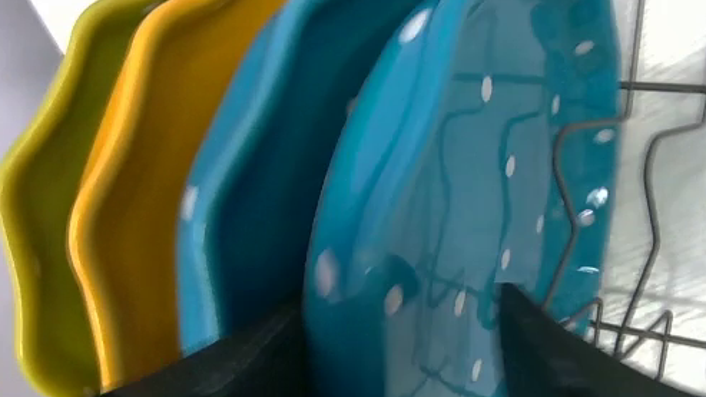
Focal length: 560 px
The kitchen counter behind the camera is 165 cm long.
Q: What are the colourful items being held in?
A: A metal wire rack
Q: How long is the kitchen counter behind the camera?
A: The kitchen counter is 165 cm long.
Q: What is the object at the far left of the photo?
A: A yellow-green plate
Q: Tell me the sideways distance I'd have to cover to line up with the orange-yellow plate at pixel <152, 192>.
A: Left by 6.4 cm.
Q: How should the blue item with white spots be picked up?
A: Gently, by its rim
Q: Along the approach direction, how far is the orange-yellow plate at pixel <152, 192> past the fingertips?
A: 1.2 cm.
